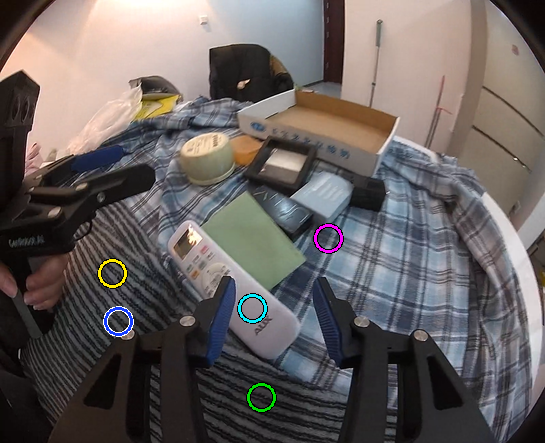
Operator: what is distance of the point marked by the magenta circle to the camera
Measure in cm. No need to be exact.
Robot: Its depth is about 20 cm.
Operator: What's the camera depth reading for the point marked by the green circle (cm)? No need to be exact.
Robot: About 10 cm from the camera.
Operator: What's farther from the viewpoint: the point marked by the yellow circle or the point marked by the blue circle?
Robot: It would be the point marked by the yellow circle.
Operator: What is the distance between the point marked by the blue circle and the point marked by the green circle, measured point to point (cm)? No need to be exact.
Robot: About 11 cm, straight-line.
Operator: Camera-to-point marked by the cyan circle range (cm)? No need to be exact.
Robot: Depth: 14 cm.
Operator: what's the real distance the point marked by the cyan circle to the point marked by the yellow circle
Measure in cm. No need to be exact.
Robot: Straight line: 13 cm.
